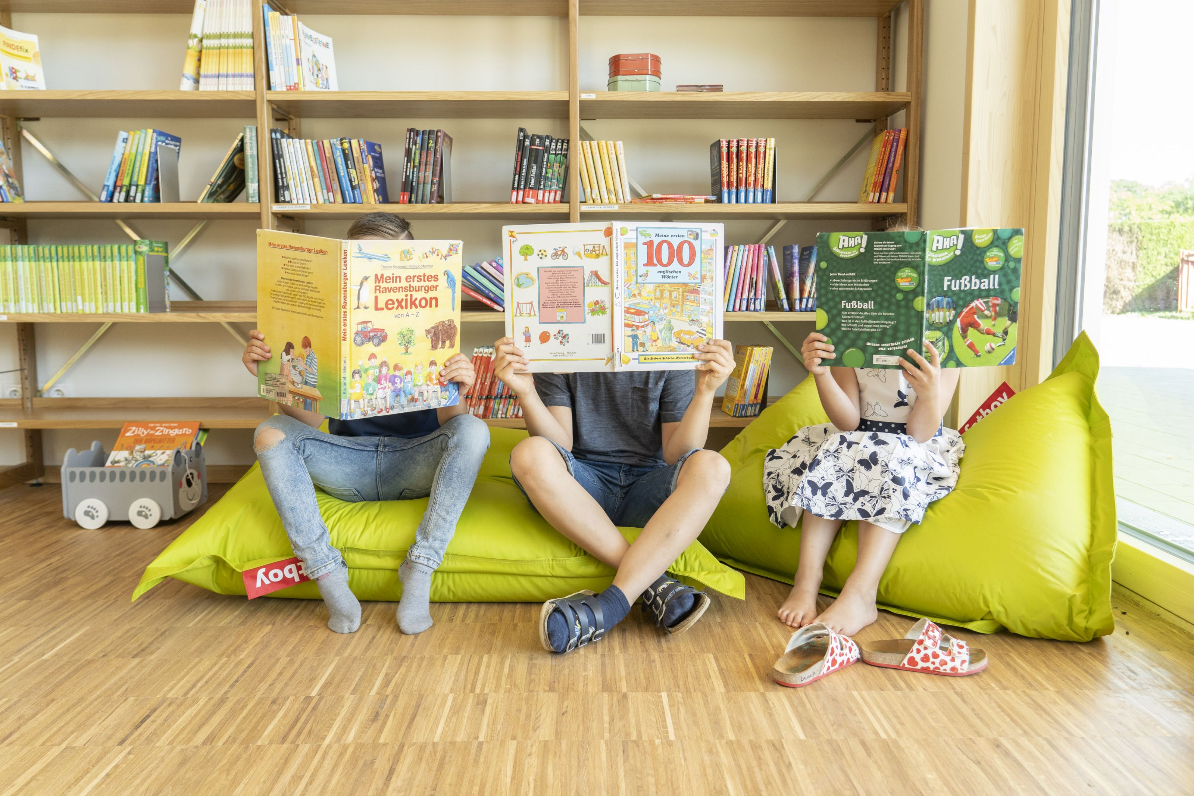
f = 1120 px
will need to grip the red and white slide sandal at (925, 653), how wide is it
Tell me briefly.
0.09 meters
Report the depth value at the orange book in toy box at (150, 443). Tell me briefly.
About 2.91 meters.
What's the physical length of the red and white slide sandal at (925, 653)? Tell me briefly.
0.21 meters, roughly.
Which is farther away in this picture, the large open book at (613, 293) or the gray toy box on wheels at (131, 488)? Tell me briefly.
the gray toy box on wheels
